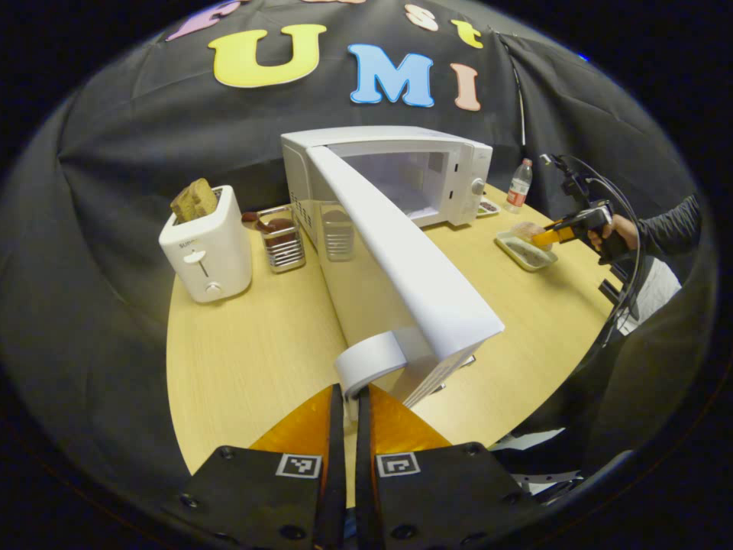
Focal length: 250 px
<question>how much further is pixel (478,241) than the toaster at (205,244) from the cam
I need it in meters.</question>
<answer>0.286 m</answer>
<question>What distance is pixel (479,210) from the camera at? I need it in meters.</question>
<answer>0.705 m</answer>
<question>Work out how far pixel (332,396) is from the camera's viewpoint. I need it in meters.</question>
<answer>0.118 m</answer>
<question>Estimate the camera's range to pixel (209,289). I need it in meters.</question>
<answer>0.363 m</answer>
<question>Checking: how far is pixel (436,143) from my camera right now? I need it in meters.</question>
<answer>0.418 m</answer>
